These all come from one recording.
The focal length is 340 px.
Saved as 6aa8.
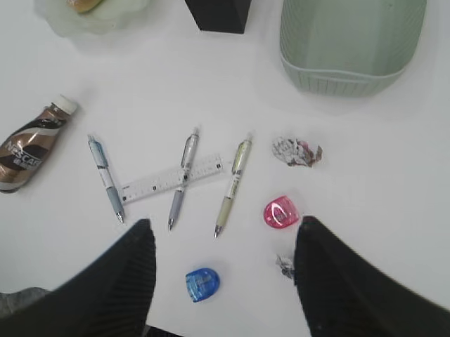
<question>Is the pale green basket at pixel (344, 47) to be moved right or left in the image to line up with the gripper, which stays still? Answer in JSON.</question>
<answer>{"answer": "left"}</answer>
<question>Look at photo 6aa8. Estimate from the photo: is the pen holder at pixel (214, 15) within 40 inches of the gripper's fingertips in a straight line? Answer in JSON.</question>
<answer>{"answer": true}</answer>
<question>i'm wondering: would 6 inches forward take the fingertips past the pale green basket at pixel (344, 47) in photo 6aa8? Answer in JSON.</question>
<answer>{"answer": false}</answer>
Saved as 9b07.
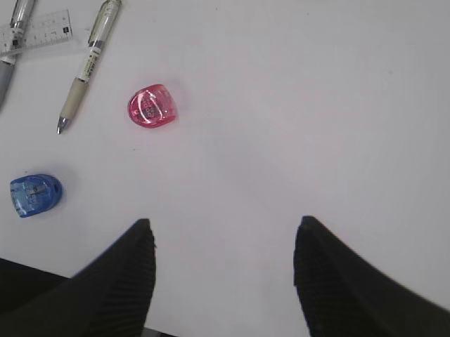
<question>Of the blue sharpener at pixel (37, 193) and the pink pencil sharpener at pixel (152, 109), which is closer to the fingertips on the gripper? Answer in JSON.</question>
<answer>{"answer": "pink pencil sharpener"}</answer>
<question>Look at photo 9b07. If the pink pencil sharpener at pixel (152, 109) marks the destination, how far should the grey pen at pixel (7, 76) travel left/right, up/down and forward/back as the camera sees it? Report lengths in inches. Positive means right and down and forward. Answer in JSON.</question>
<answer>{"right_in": 5.3, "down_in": 1.2, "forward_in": -0.3}</answer>
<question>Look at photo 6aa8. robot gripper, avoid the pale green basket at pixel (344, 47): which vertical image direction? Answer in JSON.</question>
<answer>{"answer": "down"}</answer>
